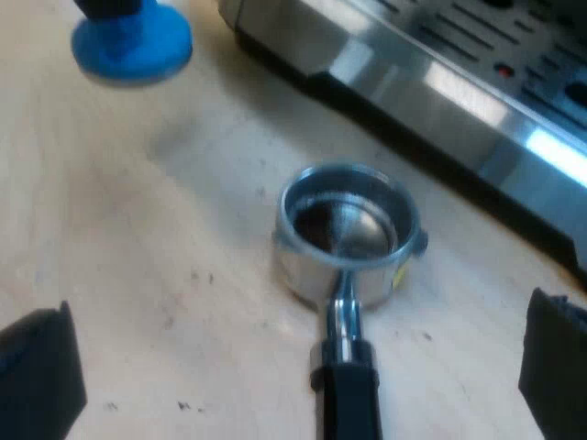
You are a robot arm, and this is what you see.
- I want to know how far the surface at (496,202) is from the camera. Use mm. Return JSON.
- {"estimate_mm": 279}
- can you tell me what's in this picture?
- a metal portafilter with a black handle lies on a pale, speckled surface between two dark gripper fingers, with a blue round-based object and part of a silver machine with a slotted tray behind it.
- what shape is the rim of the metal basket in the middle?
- its rim is round.
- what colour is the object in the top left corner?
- it's bright blue.
